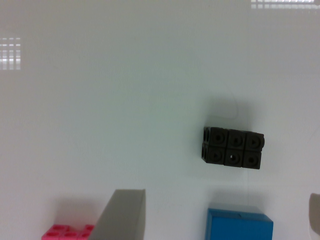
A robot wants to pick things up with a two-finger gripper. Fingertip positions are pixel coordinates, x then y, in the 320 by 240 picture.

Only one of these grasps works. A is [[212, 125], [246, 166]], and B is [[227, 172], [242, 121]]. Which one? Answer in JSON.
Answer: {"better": "B", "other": "too_narrow"}

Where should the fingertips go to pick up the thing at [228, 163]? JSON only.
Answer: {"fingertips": [[225, 172], [233, 119]]}

